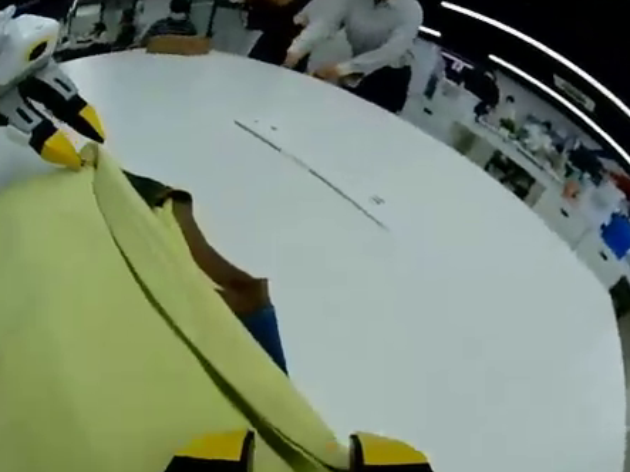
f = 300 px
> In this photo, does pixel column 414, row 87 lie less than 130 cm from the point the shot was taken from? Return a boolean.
False
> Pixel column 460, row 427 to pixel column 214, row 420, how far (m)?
It's about 0.151 m.
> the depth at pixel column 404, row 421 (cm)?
Estimated at 14.5 cm.
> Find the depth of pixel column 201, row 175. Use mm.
Pixel column 201, row 175 sits about 282 mm away.
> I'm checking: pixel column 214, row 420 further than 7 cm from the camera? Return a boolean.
True
